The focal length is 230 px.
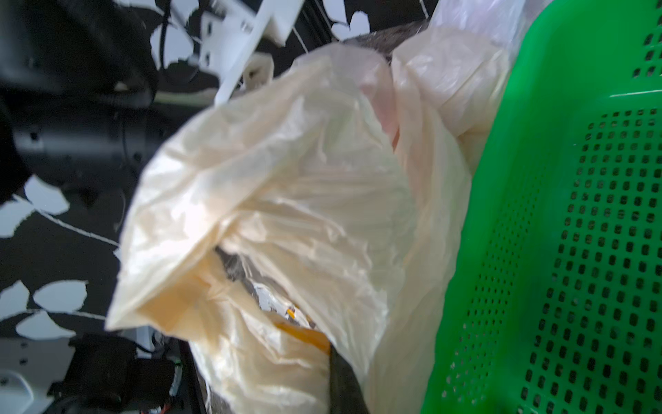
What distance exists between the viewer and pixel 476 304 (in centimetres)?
14.7

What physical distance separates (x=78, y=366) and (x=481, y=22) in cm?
56.0

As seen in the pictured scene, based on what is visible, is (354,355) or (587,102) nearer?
(354,355)

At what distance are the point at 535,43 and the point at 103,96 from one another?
0.949 feet

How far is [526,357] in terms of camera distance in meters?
0.169

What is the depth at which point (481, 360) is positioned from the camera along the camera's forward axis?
0.159 meters

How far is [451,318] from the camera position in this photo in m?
0.133

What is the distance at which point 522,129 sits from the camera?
0.160 meters

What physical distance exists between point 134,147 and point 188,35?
51.5 centimetres

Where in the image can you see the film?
(286, 186)

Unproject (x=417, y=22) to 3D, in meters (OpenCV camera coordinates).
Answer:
(0.176, -0.346, 0.451)

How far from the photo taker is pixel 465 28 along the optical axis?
225 millimetres

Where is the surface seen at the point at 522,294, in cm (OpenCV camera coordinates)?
(15.5, 6.0, 18.4)

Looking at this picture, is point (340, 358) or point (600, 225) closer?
point (340, 358)

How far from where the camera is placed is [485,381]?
0.544 feet

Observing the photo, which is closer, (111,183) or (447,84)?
(111,183)

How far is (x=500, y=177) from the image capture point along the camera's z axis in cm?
15.0

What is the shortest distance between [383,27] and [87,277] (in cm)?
86.0
